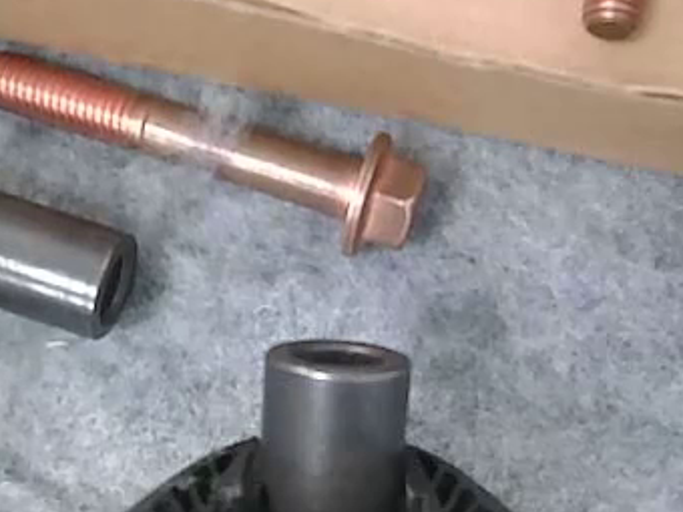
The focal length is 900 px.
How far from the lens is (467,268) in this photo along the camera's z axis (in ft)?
0.509

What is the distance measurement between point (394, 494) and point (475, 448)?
0.038 meters

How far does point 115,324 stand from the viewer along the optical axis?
0.152m

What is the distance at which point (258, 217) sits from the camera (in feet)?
0.515

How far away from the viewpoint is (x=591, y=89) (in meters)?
0.124

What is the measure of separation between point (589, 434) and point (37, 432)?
3.61 inches

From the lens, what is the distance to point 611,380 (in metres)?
0.152

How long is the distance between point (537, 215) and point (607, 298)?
19 millimetres

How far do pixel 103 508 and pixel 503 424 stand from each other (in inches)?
2.66

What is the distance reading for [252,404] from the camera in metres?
0.151

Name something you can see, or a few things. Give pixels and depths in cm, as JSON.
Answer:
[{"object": "dark sleeve", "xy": [330, 446], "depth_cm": 10.9}, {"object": "loose sleeve", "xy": [11, 249], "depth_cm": 14.1}, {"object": "cardboard box", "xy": [328, 23], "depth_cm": 12.2}, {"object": "copper bolt", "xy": [207, 143], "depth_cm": 15.0}]

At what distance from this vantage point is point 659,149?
0.146m

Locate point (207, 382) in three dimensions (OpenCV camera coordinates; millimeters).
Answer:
(-22, 21, 152)

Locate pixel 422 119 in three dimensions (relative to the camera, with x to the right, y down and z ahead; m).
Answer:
(0.014, -0.023, 0.156)

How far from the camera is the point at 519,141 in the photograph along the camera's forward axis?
0.157 metres
